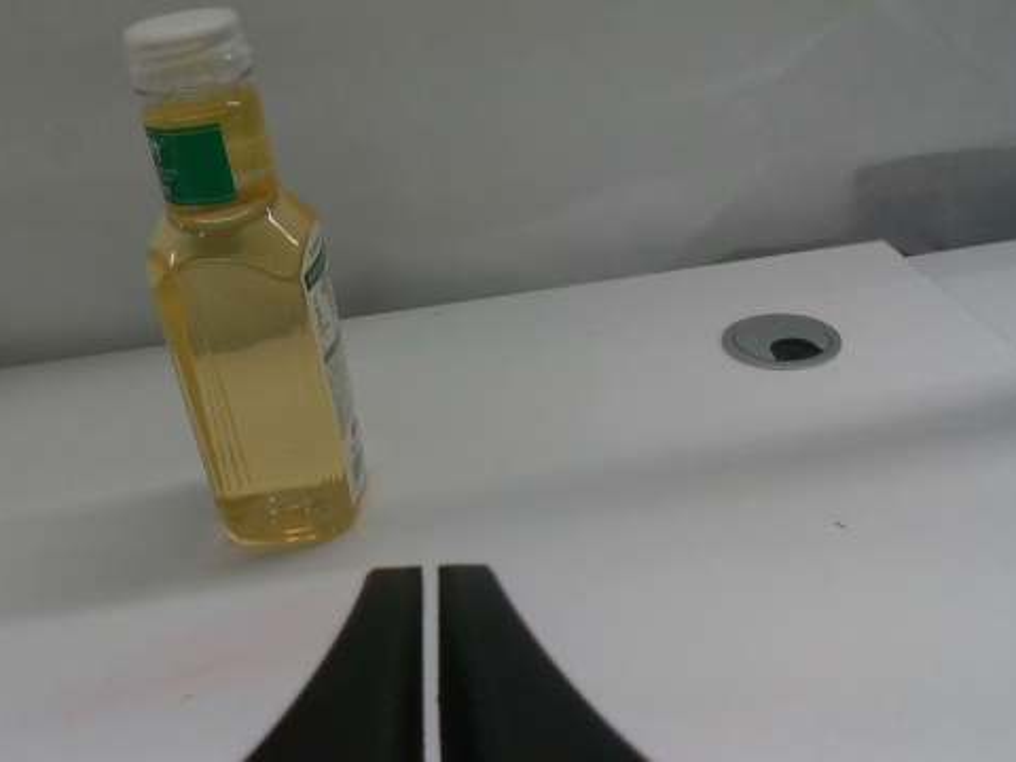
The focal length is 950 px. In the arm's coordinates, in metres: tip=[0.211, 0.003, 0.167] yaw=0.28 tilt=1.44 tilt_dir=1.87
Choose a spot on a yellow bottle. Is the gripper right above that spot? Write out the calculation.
Yellow bottle: pixel (252, 318)
Going straight down, the gripper lands: below the picture
Gap right in the picture: about -0.063 m
Gap up in the picture: about 0.212 m
Picture right, in the arm's axes = (cos(yaw), sin(yaw)) = (cos(0.28), sin(0.28)) = (0.961, 0.276)
Picture up, in the arm's axes = (-sin(yaw), cos(yaw)) = (-0.276, 0.961)
Move = gap right * picture right + gap up * picture up = -0.063 * (0.961, 0.276) + 0.212 * (-0.276, 0.961) = (-0.119, 0.186) m
New position = tip + move = (0.211, 0.003) + (-0.119, 0.186) = (0.092, 0.189) m
Length of the move = sqrt((-0.119)^2 + 0.186^2) = 0.221 m
Lined up (within 0.02 m)? 0.221 >= 0.02, so no
